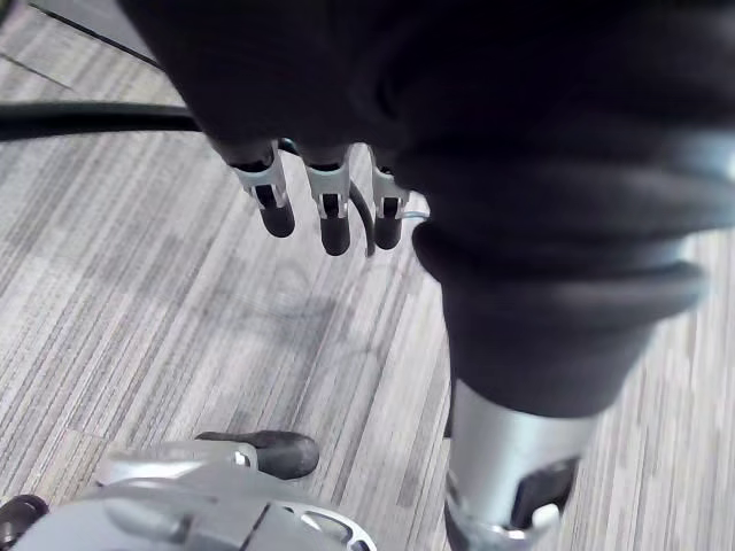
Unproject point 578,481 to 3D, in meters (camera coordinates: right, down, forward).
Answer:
(0.411, 0.398, 0.710)

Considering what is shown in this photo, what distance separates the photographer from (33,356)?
0.467 metres

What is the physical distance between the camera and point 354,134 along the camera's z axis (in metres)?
0.073

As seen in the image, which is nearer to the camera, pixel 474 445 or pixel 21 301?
pixel 474 445

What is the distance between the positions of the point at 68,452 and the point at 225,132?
1.960ft

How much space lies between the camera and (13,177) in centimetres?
48.6

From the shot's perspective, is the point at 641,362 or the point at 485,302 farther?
the point at 641,362

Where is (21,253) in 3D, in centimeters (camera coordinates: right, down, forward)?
(-49.3, -4.6, 47.7)

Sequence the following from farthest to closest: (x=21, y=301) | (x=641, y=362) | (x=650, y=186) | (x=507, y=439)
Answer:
(x=641, y=362)
(x=21, y=301)
(x=507, y=439)
(x=650, y=186)

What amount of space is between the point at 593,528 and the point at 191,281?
2.951ft

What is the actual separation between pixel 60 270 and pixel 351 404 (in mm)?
469

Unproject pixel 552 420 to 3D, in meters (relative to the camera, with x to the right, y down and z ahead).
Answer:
(0.037, 0.028, 0.073)

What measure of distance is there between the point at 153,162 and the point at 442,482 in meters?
0.713

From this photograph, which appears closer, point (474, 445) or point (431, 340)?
point (474, 445)

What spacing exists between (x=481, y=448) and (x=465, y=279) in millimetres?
47

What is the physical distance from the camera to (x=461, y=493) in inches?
5.11

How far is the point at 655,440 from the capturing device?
0.795m

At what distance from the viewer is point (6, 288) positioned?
467mm

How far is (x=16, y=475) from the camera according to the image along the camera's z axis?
0.446 meters

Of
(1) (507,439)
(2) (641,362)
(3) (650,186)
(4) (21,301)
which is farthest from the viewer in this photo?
(2) (641,362)

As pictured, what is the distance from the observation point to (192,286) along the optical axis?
0.535 metres

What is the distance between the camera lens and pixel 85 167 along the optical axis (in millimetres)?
515

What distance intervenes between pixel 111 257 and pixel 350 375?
15.79 inches
